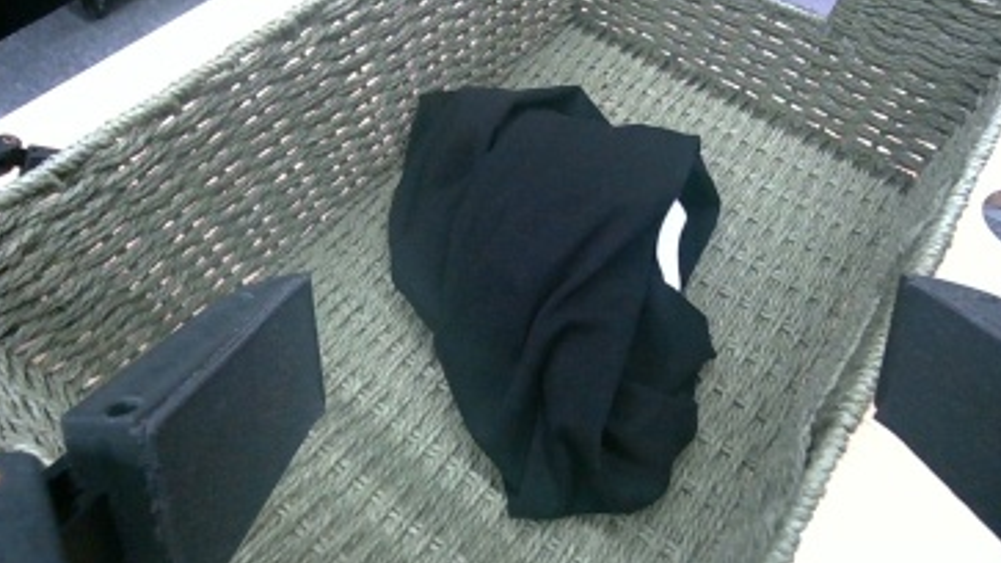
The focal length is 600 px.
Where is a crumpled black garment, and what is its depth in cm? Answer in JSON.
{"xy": [569, 296], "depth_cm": 24.3}
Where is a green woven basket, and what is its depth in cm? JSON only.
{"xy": [914, 48], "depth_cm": 30.3}
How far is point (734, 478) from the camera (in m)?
0.26
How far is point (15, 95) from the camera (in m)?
1.31
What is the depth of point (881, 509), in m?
0.26
